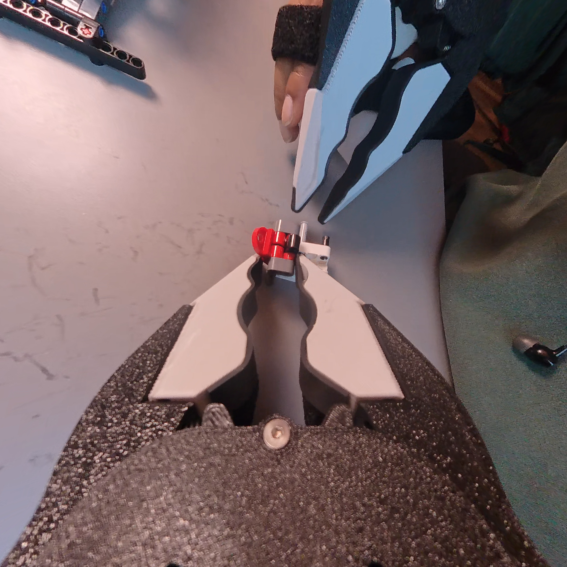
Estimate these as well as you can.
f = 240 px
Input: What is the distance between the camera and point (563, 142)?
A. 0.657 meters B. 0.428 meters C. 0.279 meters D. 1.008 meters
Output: D. 1.008 meters
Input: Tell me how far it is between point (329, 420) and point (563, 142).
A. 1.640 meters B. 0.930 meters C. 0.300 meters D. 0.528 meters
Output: A. 1.640 meters
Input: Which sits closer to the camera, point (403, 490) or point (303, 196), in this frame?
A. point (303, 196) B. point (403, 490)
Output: B. point (403, 490)
